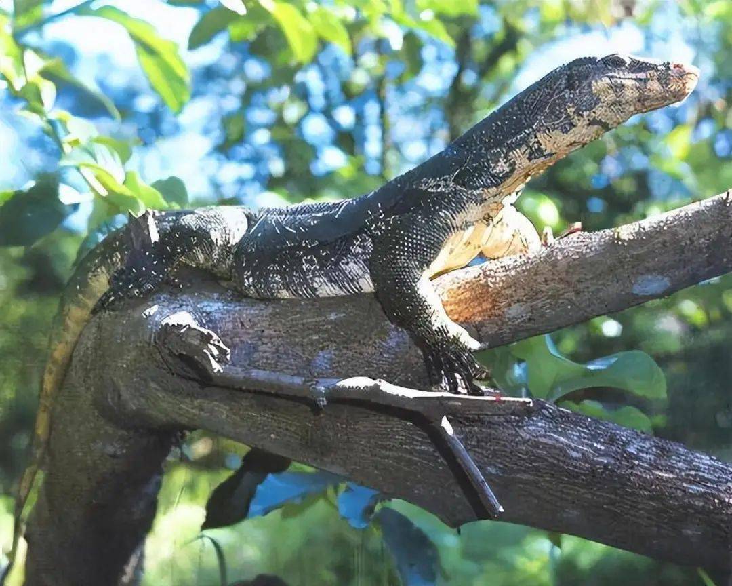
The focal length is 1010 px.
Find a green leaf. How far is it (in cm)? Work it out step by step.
Position in the image: (573, 374)
Endpoints: (482, 357), (665, 378)
Apparent size = sqrt((665 - 482)^2 + (378 - 357)^2) = 184 px
True size ≈ 16.0 cm
Distance = focal length * true size / apparent size = 1010 * 16.0 / 184 = 87.8 cm
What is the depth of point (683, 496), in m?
0.687
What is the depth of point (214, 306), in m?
0.785
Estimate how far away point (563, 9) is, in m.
1.168
